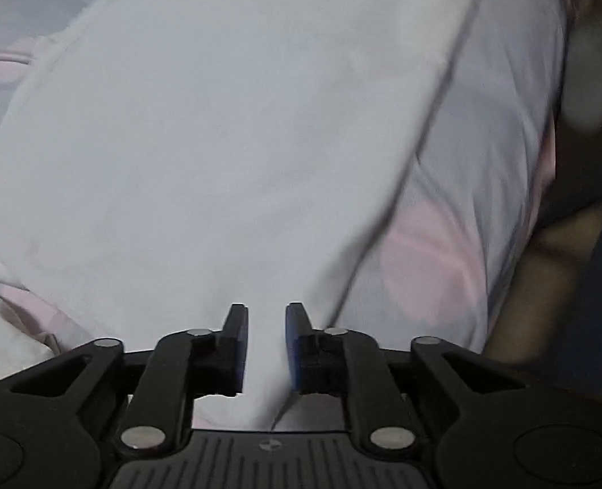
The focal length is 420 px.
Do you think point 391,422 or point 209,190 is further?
point 209,190

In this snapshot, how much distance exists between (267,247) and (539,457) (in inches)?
7.58

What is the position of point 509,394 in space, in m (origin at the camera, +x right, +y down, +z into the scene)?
(0.040, 0.029, 0.071)

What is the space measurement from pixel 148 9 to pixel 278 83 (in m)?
0.160

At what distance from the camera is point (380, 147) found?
23.8cm

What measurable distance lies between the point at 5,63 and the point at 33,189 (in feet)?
0.639

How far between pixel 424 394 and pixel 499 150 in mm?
199

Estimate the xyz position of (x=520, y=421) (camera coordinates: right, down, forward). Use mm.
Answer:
(38, 31, 63)

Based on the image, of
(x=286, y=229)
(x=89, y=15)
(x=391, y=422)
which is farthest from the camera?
(x=89, y=15)

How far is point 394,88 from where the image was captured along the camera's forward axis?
9.80 inches

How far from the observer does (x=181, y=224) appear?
247 mm

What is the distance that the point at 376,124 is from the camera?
24.4 centimetres

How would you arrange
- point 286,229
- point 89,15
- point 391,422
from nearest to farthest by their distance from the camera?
1. point 391,422
2. point 286,229
3. point 89,15

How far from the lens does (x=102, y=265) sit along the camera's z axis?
246mm

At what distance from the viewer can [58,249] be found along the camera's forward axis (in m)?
0.255

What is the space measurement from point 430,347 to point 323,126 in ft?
0.591

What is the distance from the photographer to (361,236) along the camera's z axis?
0.226 m

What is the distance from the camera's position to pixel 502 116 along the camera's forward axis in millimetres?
242

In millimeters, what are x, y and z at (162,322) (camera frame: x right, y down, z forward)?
(-78, 45, 231)

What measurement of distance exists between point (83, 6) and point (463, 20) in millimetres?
352

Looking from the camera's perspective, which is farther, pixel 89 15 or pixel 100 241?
pixel 89 15

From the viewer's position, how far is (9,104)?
309mm

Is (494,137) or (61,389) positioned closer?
(61,389)
